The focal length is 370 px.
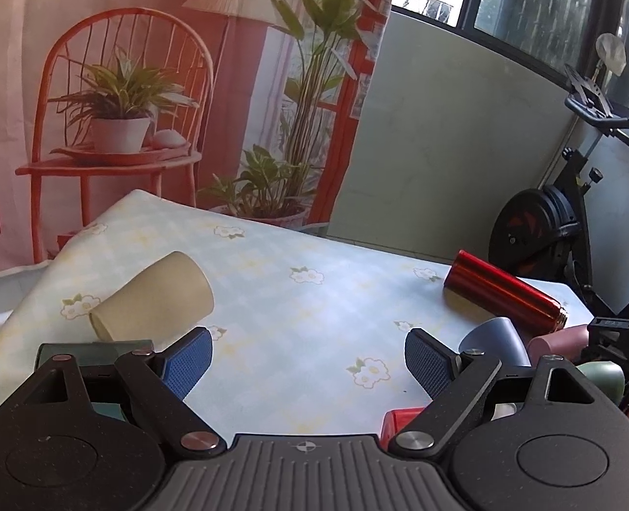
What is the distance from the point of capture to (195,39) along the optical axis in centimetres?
68.5

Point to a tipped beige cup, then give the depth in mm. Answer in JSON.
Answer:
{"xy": [153, 298], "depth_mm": 295}

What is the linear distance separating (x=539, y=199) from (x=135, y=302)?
1.436 meters

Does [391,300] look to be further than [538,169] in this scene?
No

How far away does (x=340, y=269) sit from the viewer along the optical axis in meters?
0.520

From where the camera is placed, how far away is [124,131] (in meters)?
0.715

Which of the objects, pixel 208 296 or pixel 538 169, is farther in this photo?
pixel 538 169

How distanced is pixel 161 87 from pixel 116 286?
553mm

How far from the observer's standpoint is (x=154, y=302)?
0.295 metres

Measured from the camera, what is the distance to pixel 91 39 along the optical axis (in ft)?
1.791

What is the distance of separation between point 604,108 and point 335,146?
1.053 meters

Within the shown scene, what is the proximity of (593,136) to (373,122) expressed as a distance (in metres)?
0.869

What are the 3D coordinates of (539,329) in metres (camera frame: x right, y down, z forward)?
(0.319, 0.107, 0.439)

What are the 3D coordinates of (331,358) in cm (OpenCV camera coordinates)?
(1.8, 10.7, 37.2)

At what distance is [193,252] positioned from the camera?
0.465 metres

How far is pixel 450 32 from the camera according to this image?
3.856ft

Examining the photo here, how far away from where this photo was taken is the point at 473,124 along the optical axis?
4.482 feet

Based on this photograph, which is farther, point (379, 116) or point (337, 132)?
point (379, 116)
